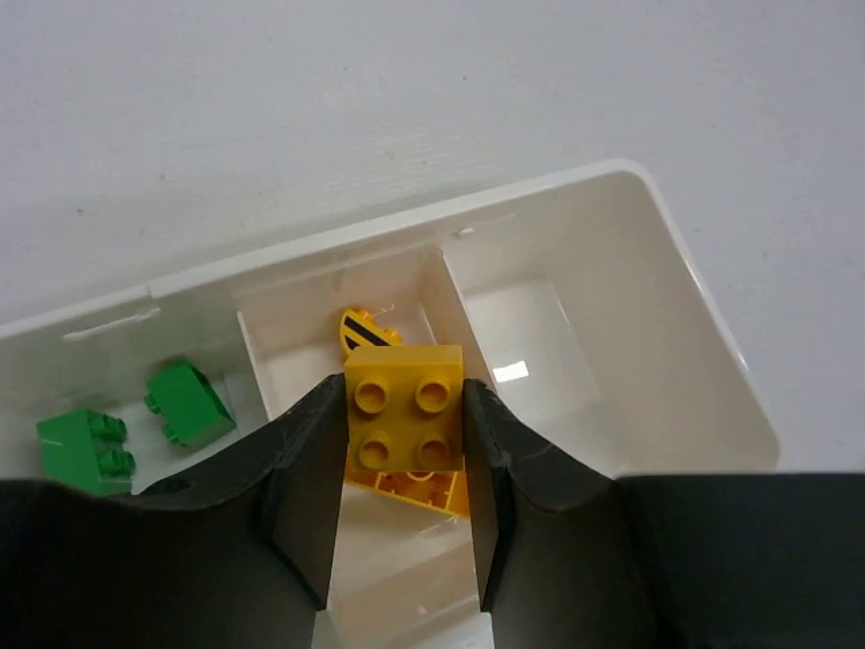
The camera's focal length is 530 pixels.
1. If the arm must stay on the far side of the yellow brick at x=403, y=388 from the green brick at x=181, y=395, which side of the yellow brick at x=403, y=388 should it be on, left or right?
right
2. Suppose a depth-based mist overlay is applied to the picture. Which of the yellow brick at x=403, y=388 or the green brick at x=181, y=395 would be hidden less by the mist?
the yellow brick
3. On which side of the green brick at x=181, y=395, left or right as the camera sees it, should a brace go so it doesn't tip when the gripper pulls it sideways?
right
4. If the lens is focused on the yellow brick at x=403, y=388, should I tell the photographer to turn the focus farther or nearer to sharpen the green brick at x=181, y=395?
farther
